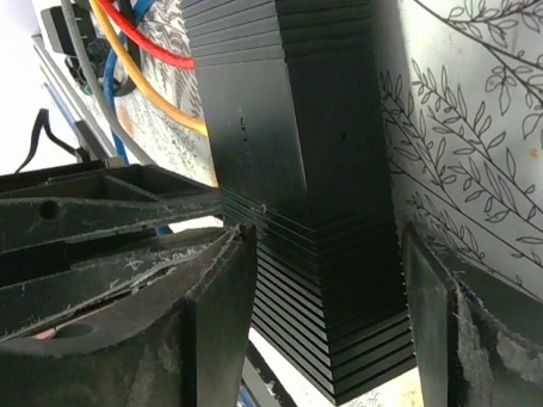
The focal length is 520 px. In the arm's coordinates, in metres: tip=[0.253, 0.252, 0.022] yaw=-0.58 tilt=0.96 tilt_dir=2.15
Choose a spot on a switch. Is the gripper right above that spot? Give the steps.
Switch: at (312, 174)
Where the gripper would land: (330, 231)
Error right in the image ~ 0.005 m, after correcting for the viewing angle (in raw pixels, the point is left of the landing spot)
Error up in the image ~ 0.025 m
Image right, in the arm's axes = (cos(yaw), sin(yaw)) = (cos(-0.58), sin(-0.58)) = (0.836, -0.548)
Image up, in the arm's axes = (-sin(yaw), cos(yaw)) = (0.548, 0.836)
Move = error right * image right + error up * image up = 0.005 * (0.836, -0.548) + 0.025 * (0.548, 0.836) = (0.018, 0.018) m
Target = tip + move = (0.253, 0.252) + (0.018, 0.018) = (0.271, 0.270) m
Length of the move = sqrt(0.018**2 + 0.018**2) = 0.025 m
Lined up (within 0.02 m)? 0.025 >= 0.02, so no
